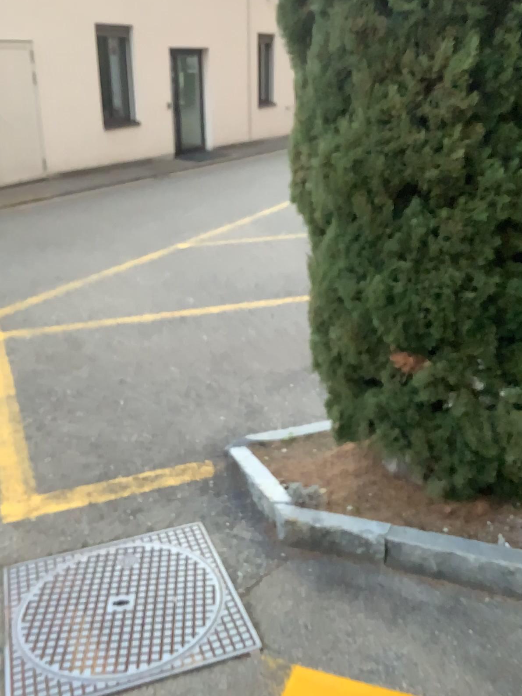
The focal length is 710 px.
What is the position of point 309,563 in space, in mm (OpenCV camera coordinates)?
(158, 696, 2291)

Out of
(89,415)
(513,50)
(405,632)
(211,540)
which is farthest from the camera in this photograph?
(89,415)

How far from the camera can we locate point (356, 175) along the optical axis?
194cm

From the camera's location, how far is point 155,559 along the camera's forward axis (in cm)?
236

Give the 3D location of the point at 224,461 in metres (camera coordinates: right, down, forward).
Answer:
(-0.15, 0.47, 2.97)

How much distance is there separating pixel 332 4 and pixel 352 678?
1734mm

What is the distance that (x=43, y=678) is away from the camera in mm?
1901

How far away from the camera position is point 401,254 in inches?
77.4

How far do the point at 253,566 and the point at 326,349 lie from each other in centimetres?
75

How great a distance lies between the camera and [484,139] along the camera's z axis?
191 centimetres

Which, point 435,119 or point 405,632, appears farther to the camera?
point 405,632

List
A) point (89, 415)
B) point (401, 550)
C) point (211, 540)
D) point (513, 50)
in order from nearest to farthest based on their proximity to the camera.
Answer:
point (513, 50) → point (401, 550) → point (211, 540) → point (89, 415)

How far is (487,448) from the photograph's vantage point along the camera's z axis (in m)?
2.24

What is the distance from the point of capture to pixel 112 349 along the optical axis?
4.33m

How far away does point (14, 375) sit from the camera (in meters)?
3.96

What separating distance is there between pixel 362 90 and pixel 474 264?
55cm

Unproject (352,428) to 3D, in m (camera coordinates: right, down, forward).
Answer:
(0.31, 0.27, 2.39)

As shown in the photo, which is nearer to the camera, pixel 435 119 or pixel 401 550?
pixel 435 119

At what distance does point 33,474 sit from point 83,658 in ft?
3.65

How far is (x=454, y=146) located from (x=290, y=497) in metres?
1.31

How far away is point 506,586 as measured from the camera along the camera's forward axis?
2.09 m

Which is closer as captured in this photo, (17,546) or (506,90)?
(506,90)

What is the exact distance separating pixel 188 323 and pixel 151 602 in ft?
9.14
